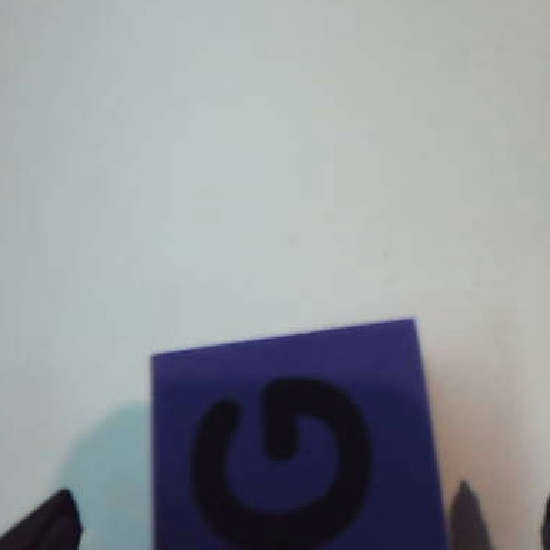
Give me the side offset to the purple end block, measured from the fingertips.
Left: 0.3 centimeters.
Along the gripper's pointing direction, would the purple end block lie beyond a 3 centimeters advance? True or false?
False.
